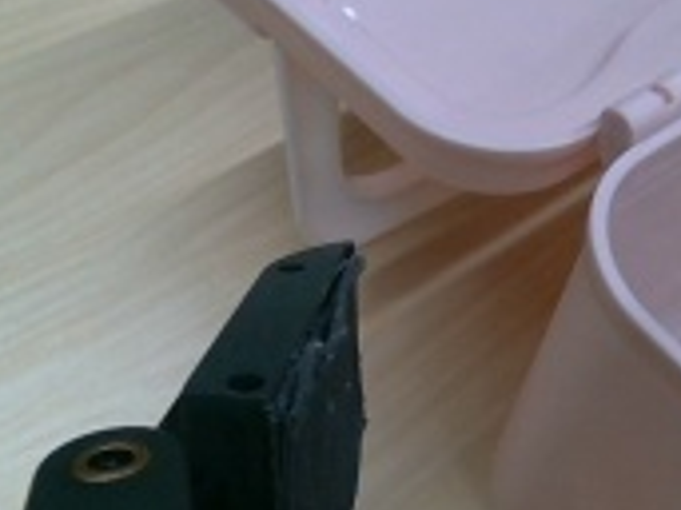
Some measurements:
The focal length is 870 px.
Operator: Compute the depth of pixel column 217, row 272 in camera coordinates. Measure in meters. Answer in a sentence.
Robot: Relative to the camera, pixel column 217, row 272 sits at a depth of 0.284 meters.
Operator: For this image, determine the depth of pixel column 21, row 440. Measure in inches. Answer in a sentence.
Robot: From the lens, pixel column 21, row 440 is about 9.9 inches away.
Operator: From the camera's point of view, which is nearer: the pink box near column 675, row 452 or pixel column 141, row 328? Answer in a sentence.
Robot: Of pixel column 141, row 328 and the pink box near column 675, row 452, the one nearer the lens is the pink box near column 675, row 452.
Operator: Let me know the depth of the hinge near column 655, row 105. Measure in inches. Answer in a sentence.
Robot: From where the picture was taken, the hinge near column 655, row 105 is about 6.0 inches away.
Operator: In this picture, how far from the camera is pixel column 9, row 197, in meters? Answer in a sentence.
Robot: Relative to the camera, pixel column 9, row 197 sits at a depth of 0.297 meters.
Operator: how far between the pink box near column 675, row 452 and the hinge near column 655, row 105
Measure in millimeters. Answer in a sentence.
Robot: The distance of the pink box near column 675, row 452 from the hinge near column 655, row 105 is about 63 millimeters.
